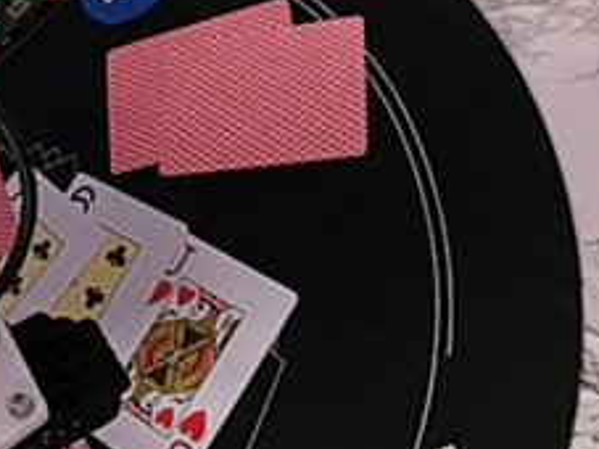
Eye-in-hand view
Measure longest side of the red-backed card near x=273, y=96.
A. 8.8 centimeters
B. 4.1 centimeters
A. 8.8 centimeters
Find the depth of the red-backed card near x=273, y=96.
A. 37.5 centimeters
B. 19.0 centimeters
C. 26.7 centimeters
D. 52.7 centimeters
A. 37.5 centimeters
